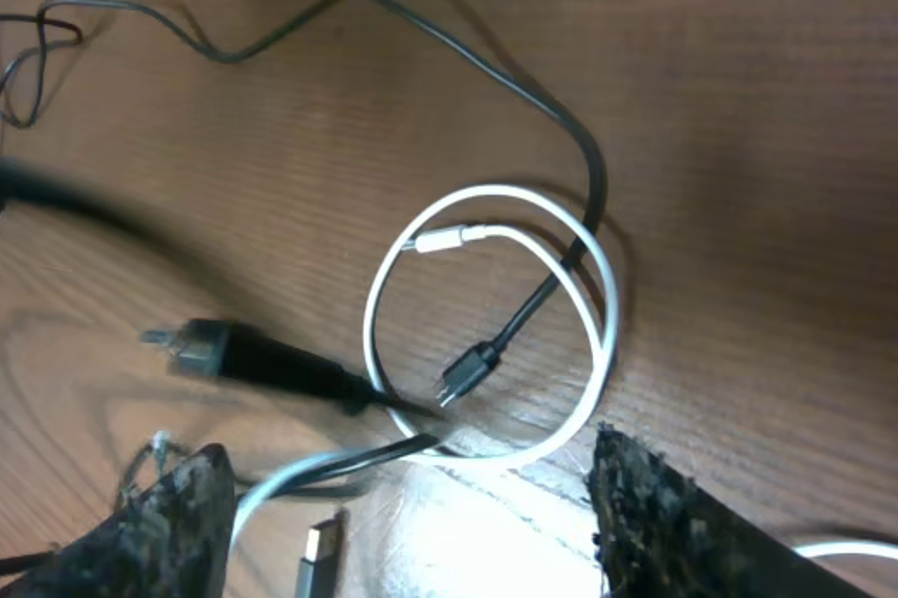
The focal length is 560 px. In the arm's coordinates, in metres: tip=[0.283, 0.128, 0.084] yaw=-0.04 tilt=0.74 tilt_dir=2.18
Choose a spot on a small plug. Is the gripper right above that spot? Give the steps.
Small plug: at (469, 369)
Spot straight below the gripper: (543, 445)
Gap right in the image ≈ -0.023 m
Gap up in the image ≈ 0.023 m
Image right, in the arm's axes = (cos(yaw), sin(yaw)) = (cos(-0.04), sin(-0.04)) = (0.999, -0.040)
Image up, in the arm's axes = (-sin(yaw), cos(yaw)) = (0.040, 0.999)
Move = gap right * image right + gap up * image up = -0.023 * (0.999, -0.040) + 0.023 * (0.040, 0.999) = (-0.022, 0.024) m
Target = tip + move = (0.283, 0.128) + (-0.022, 0.024) = (0.261, 0.152) m
Length of the move = sqrt((-0.022)^2 + 0.024^2) = 0.033 m
Lined up (within 0.02 m)? 0.033 >= 0.02, so no
